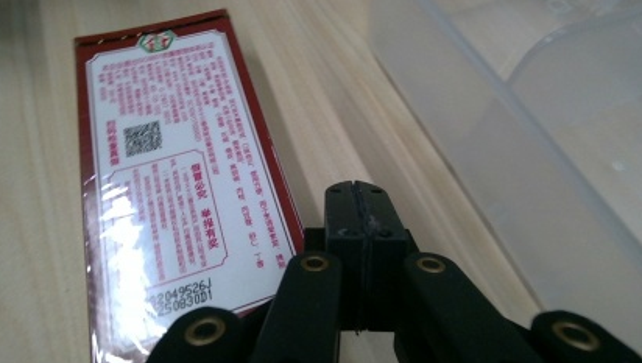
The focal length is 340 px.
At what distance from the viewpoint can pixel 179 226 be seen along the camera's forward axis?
3.75 inches

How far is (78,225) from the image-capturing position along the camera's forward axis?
11.7 cm

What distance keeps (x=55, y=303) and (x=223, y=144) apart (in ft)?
0.241

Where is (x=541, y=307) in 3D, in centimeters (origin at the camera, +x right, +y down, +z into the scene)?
(7.3, 4.2, 11.1)

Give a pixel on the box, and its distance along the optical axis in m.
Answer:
[176,201], 0.098 m

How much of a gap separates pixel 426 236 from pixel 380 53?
79 millimetres

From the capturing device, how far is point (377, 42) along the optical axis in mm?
144

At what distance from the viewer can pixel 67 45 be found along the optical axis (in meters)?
0.156

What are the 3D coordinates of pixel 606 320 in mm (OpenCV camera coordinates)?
(72, 35, 85)

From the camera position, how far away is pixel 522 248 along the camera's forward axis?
0.356 feet

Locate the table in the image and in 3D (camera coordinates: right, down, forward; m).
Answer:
(340, 98), at (0.008, -0.036, 0.147)

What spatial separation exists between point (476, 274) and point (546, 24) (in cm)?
14.2

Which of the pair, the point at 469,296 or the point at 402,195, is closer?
the point at 469,296

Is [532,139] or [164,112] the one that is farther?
[164,112]

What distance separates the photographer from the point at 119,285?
88 mm

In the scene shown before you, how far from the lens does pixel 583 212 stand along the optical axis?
7.8 cm

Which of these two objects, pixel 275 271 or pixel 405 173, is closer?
pixel 275 271

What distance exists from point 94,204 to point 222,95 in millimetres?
51

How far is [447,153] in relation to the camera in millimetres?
127

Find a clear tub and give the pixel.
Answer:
(536, 145)
